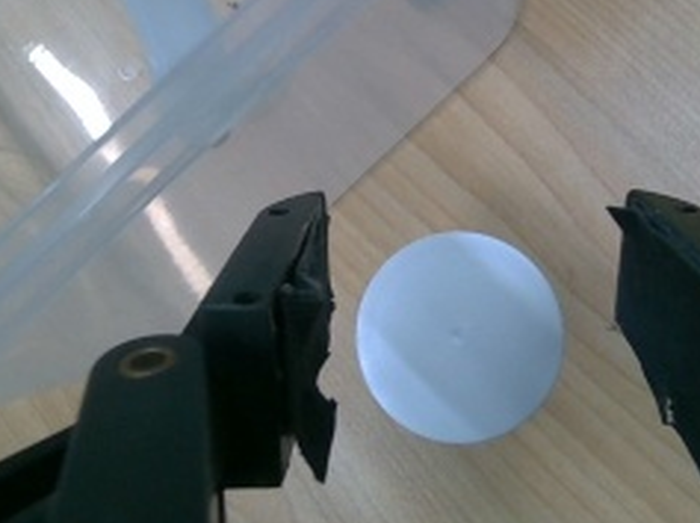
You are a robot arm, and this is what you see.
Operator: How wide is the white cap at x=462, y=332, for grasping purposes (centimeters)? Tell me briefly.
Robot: Close to 4.0 cm.
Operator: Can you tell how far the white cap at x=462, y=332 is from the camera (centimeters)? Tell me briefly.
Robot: 12.2 cm from the camera.
